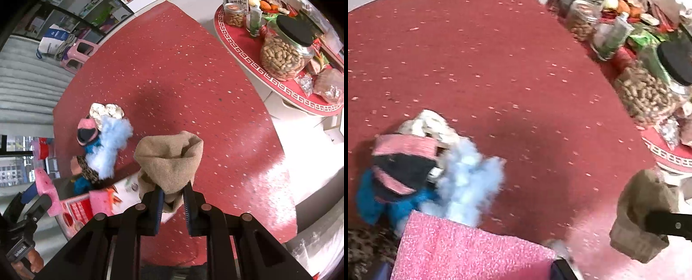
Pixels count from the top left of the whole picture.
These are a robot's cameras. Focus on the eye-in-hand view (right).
The distance from the camera to point x=357, y=135 comes out to 30.4 centimetres.
From where the picture was taken, point x=559, y=242 is about 24.7 centimetres away.
From the viewpoint of this photo, point x=573, y=213 is 32.7 centimetres away.
Going straight from point x=573, y=213 to point x=652, y=50 covers 44.8 centimetres.
The real-world distance between point x=559, y=242 and point x=380, y=208 is approximately 17.8 centimetres.
